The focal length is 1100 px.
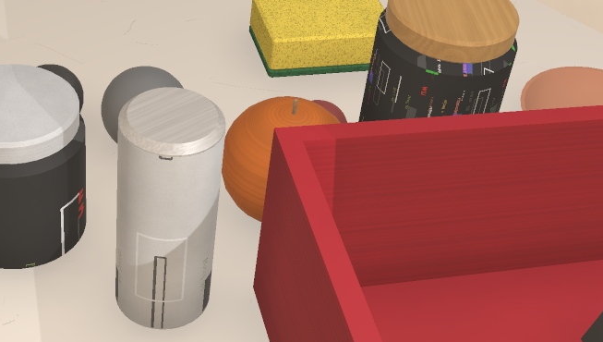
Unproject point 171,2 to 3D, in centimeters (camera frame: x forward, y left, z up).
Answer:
(86.6, 10.2, 13.2)

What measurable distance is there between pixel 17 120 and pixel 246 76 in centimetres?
24.7

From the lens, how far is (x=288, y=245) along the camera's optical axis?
56.0 centimetres

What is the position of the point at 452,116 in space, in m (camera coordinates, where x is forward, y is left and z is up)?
(0.595, -0.081, 0.029)

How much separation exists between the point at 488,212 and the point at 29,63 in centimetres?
35.0

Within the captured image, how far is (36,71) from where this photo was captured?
2.039 feet

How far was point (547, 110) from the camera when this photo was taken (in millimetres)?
610

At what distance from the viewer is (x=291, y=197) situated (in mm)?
547

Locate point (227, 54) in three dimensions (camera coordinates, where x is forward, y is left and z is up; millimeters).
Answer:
(821, 55, 86)

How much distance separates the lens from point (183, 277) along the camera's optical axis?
586mm

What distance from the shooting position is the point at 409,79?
2.084ft

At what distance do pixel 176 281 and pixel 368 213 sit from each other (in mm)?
113

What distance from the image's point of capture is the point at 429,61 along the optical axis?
0.626 m

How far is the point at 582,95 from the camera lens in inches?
32.42

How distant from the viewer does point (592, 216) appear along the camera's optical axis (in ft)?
2.182

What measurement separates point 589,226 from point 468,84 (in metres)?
0.123
